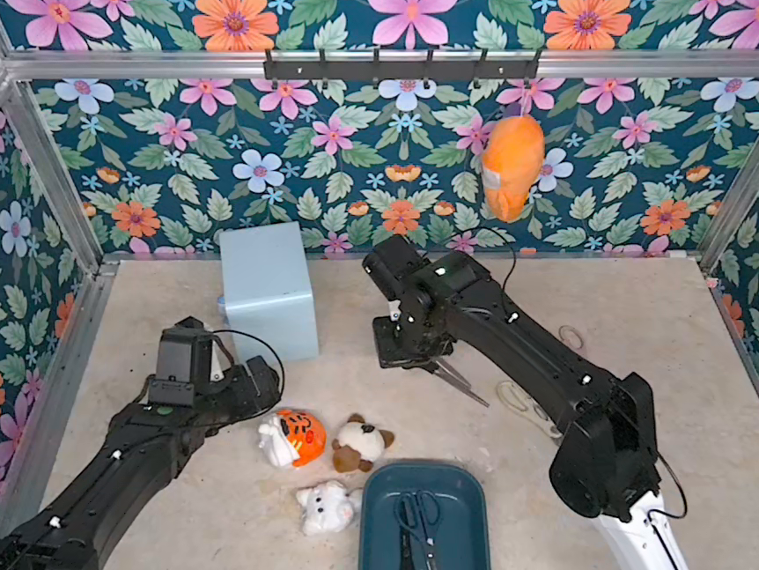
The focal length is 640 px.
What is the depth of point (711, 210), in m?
1.191
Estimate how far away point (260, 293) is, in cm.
95.6
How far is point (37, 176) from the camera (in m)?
1.088
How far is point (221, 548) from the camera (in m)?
0.887
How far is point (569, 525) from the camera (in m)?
0.904
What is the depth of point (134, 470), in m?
0.560
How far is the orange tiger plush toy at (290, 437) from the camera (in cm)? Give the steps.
Endpoints: (256, 437), (325, 437)
Physical span ~ 9.8 cm
Apparent span = 325 - 256 = 69 px
Distance from the camera = focal length * physical span / apparent span = 640 * 9.8 / 69 = 90.9 cm
